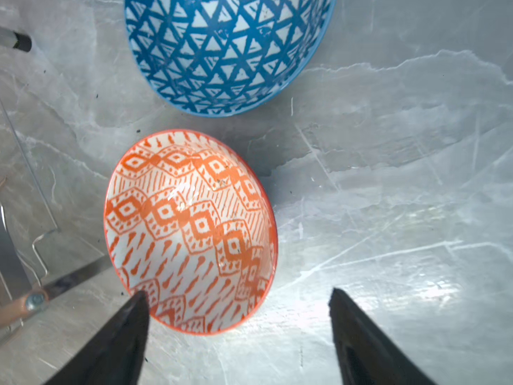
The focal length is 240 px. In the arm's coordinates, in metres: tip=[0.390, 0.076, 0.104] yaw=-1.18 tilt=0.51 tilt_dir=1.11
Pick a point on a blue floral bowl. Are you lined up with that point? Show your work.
Blue floral bowl: pixel (227, 23)
Spot straight below the gripper: (278, 226)
Offset right in the picture ≈ -0.035 m
Offset up in the picture ≈ 0.138 m
Picture right, in the arm's axes = (cos(yaw), sin(yaw)) = (cos(-1.18), sin(-1.18)) = (0.381, -0.925)
Picture up, in the arm's axes = (-sin(yaw), cos(yaw)) = (0.925, 0.381)
Move = offset right × picture right + offset up × picture up = -0.035 × (0.381, -0.925) + 0.138 × (0.925, 0.381) = (0.114, 0.085) m
New position = tip + move = (0.390, 0.076) + (0.114, 0.085) = (0.504, 0.161) m
Distance to move = √(0.114² + 0.085²) = 0.142 m
Lined up (within 0.02 m)? 0.142 ≥ 0.02, so no
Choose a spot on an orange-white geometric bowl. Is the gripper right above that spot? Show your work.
Orange-white geometric bowl: pixel (189, 219)
Spot straight below the gripper: (278, 226)
Offset right in the picture ≈ -0.071 m
Offset up in the picture ≈ 0.002 m
Picture right, in the arm's axes = (cos(yaw), sin(yaw)) = (cos(-1.18), sin(-1.18)) = (0.381, -0.925)
Picture up, in the arm's axes = (-sin(yaw), cos(yaw)) = (0.925, 0.381)
Move = offset right × picture right + offset up × picture up = -0.071 × (0.381, -0.925) + 0.002 × (0.925, 0.381) = (-0.025, 0.066) m
New position = tip + move = (0.390, 0.076) + (-0.025, 0.066) = (0.365, 0.142) m
Distance to move = √((-0.025)² + 0.066²) = 0.071 m
Lined up (within 0.02 m)? 0.071 ≥ 0.02, so no
